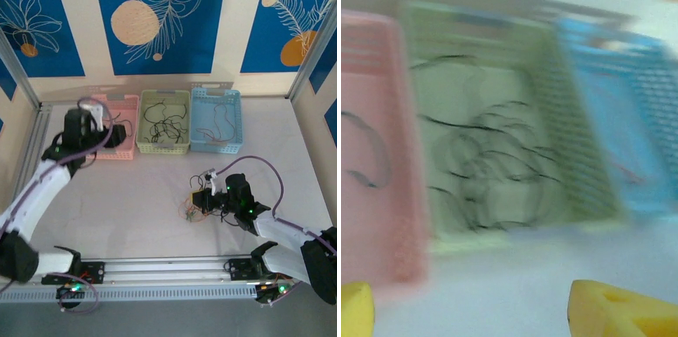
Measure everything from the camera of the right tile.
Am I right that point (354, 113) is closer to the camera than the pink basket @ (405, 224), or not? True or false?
False.
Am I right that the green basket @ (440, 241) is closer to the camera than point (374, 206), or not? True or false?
True.
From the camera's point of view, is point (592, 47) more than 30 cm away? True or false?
True.
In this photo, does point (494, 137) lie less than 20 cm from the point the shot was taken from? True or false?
False.
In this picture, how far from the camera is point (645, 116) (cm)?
59.9
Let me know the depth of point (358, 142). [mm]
359
